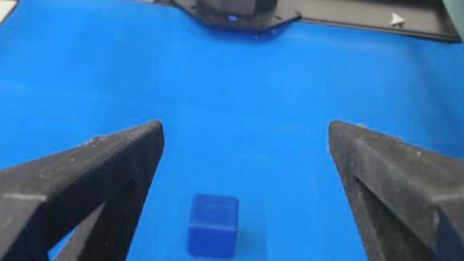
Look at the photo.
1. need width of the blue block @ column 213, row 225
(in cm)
about 3.9 cm
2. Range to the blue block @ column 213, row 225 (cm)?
about 42.1 cm
